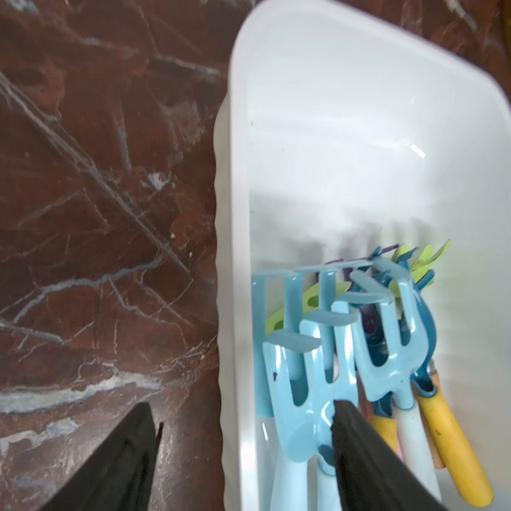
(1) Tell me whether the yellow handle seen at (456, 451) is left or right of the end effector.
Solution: Right
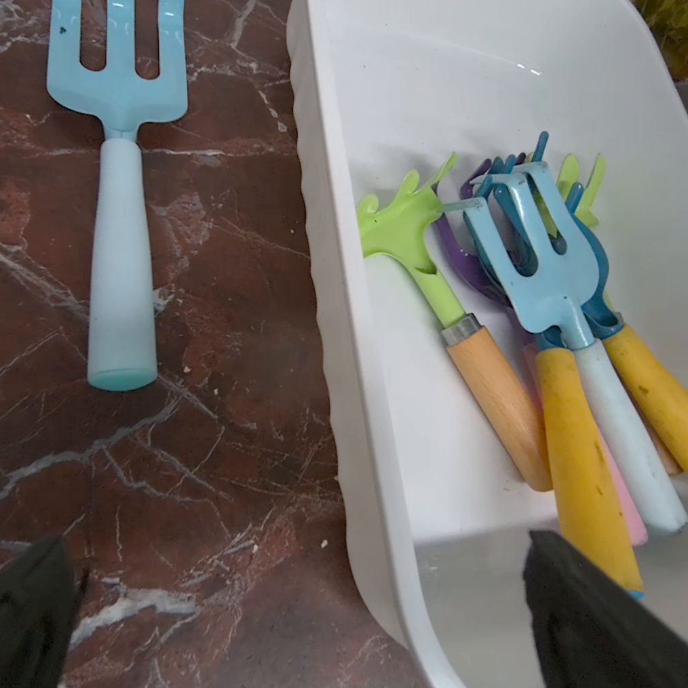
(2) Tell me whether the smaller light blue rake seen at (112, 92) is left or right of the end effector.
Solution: Left
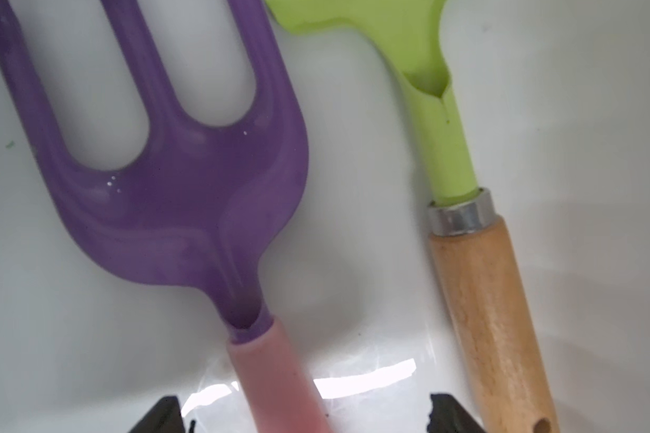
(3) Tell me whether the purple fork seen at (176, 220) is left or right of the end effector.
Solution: Left
